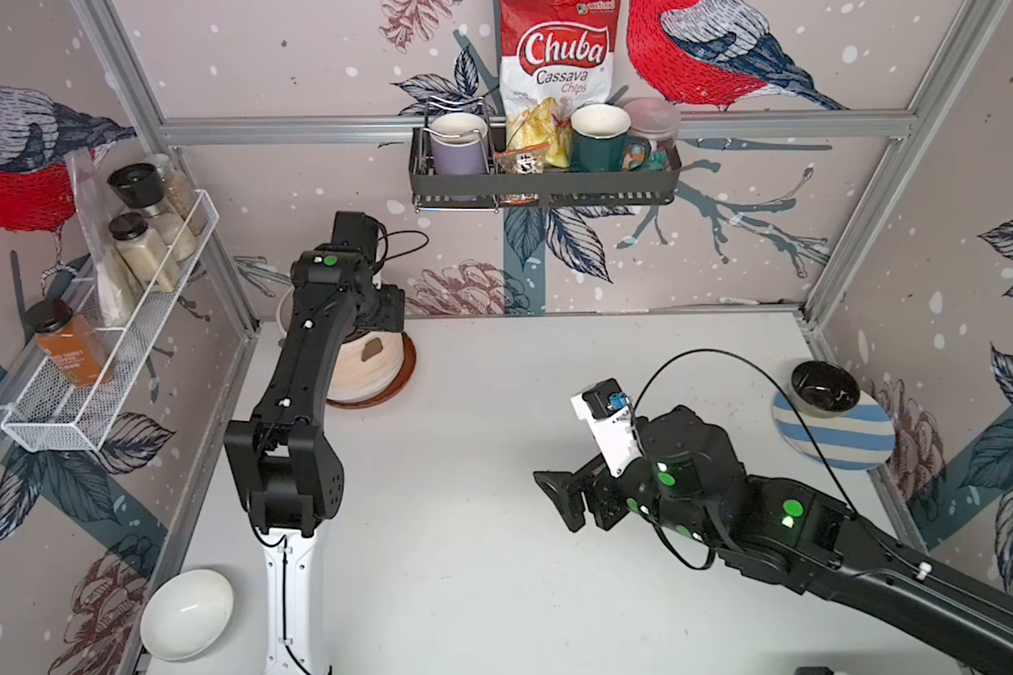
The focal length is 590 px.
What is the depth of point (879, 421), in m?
1.061
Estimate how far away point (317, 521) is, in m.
0.623
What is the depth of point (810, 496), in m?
0.498
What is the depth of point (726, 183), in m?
1.080
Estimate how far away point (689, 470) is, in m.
0.498
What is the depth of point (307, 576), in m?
0.626
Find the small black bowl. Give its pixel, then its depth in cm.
(820, 388), 107.8 cm
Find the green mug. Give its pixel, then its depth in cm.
(600, 134), 80.7 cm
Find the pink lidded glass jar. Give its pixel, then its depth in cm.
(654, 120), 86.2 cm
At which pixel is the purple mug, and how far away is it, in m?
(459, 140), 0.810 m
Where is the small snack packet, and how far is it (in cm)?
(520, 161), 86.0 cm
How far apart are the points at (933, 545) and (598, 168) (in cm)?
80.3
